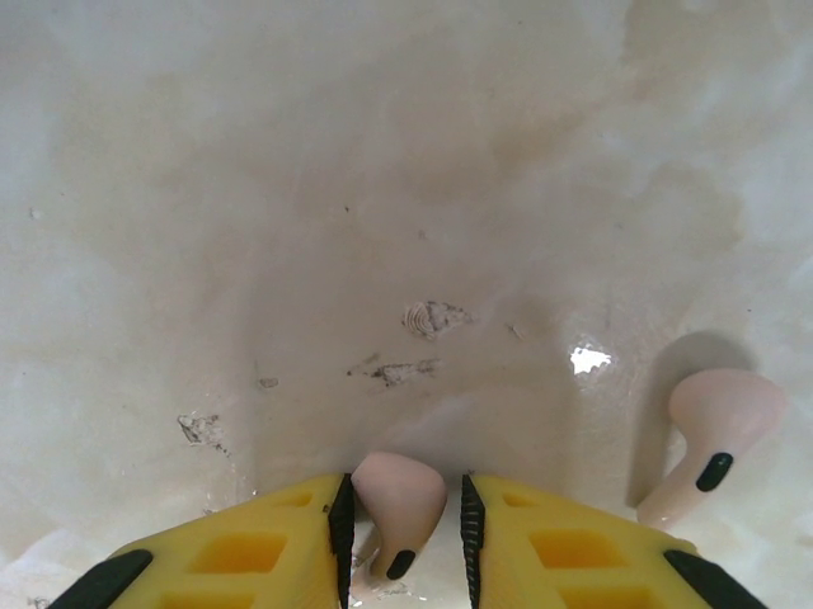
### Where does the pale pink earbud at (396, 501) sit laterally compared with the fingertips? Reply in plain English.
Approximately 0.2 centimetres left.

